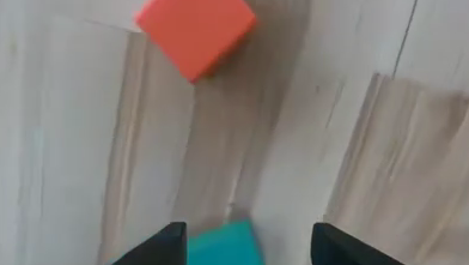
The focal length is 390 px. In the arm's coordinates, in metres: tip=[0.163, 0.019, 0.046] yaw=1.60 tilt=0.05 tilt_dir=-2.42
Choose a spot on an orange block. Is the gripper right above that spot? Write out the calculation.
Orange block: at (195, 19)
Where the gripper would land: (249, 175)
Error right in the image: about -0.018 m
Error up in the image: about 0.062 m
Image right, in the arm's axes = (cos(yaw), sin(yaw)) = (cos(1.60), sin(1.60)) = (-0.029, 1.000)
Image up, in the arm's axes = (-sin(yaw), cos(yaw)) = (-1.000, -0.029)
Move = error right * image right + error up * image up = -0.018 * (-0.029, 1.000) + 0.062 * (-1.000, -0.029) = (-0.061, -0.020) m
Target = tip + move = (0.163, 0.019) + (-0.061, -0.020) = (0.102, -0.001) m
Length of the move = sqrt((-0.061)^2 + (-0.020)^2) = 0.064 m
Lined up (within 0.02 m)? 0.064 >= 0.02, so no
